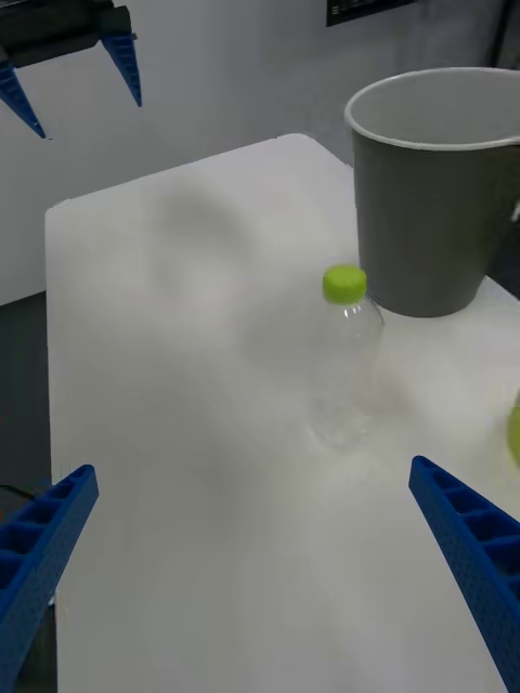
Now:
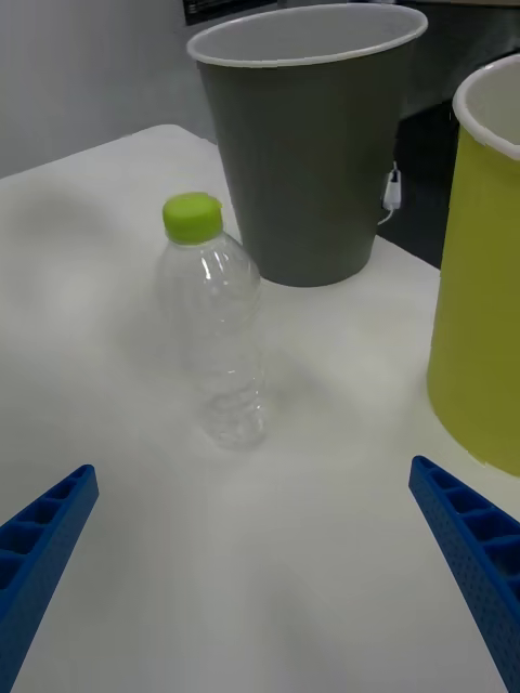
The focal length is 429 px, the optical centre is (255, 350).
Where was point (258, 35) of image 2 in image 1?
[406, 91]
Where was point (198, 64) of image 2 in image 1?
[352, 130]
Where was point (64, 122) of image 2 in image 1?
[198, 111]
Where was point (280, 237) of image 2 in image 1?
[396, 273]
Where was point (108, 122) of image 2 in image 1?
[237, 113]
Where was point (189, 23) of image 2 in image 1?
[331, 22]
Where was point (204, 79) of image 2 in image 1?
[355, 140]
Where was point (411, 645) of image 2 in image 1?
[456, 629]
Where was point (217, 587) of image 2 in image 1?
[309, 551]
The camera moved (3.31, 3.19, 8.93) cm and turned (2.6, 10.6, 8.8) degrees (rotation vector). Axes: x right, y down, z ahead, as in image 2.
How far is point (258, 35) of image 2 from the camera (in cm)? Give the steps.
In image 1: (406, 91)
Lens distortion: too large to triangulate
Estimated depth ~ 44.3 cm
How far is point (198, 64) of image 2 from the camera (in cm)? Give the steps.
In image 1: (352, 130)
Lens distortion: small
Corrected for the turn = (352, 130) rotated by (-2.6, -10.6, -8.8) degrees = (238, 152)
Shift in y = 152 - 64 = 88 px
Pixels from centre = 152 - 350 = -198 px
Depth = (focal length * move down - pixels from centre * move ahead) / shift = (429 * 3.19 - (-198) * 8.93) / 88 = (1368.51 - (-1768.14)) / 88 = 3136.65 / 88 = 35.6 cm
